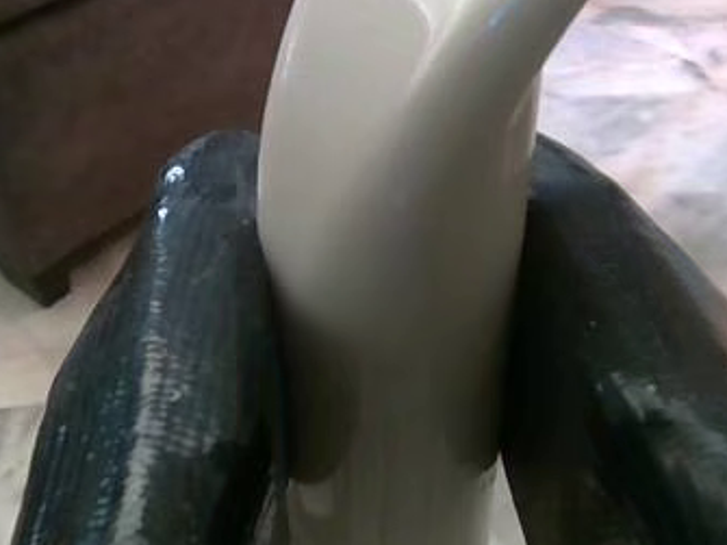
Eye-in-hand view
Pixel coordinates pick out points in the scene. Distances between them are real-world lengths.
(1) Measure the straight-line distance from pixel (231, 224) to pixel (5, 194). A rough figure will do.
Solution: Around 102 centimeters, point to point.
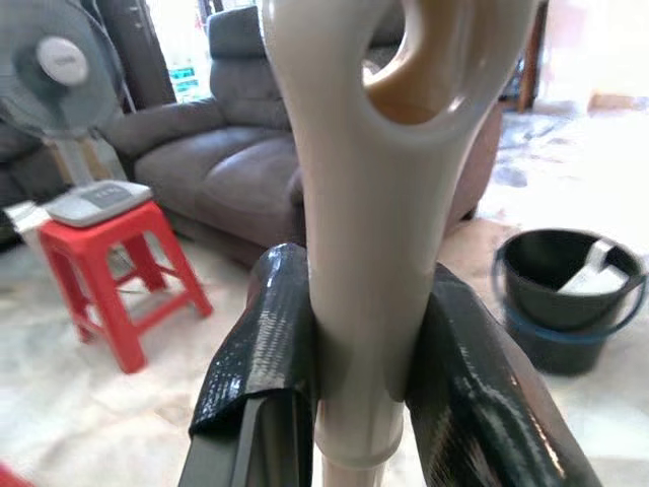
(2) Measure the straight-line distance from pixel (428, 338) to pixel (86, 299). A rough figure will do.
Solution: Around 136 centimeters, point to point.
